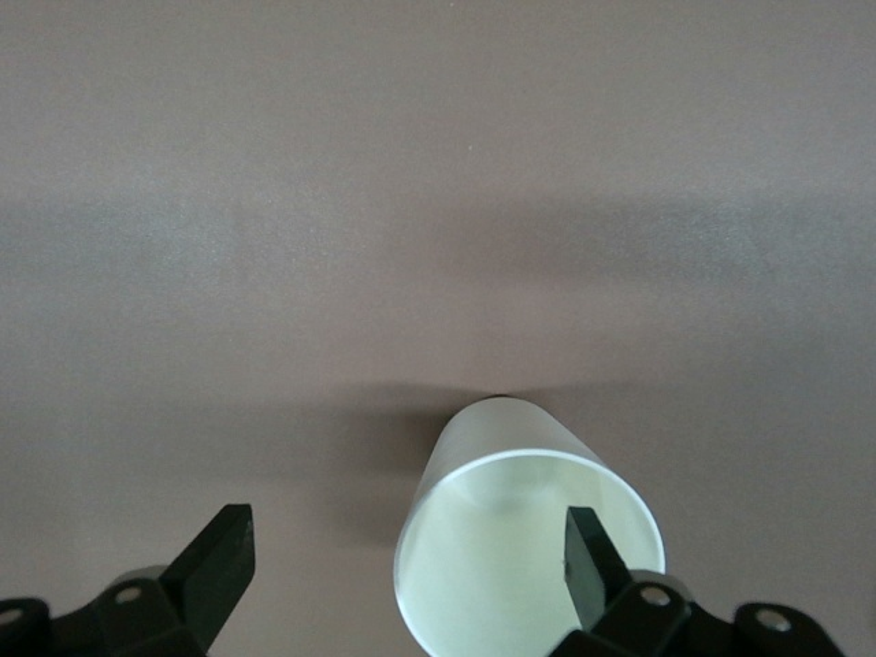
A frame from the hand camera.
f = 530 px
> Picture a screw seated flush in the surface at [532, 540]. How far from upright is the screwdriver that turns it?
87 deg
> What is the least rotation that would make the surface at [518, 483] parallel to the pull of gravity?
89 deg
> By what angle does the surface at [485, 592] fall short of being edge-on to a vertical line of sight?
3 deg
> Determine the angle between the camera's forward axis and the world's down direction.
10 deg
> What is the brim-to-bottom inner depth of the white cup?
8.3 centimetres
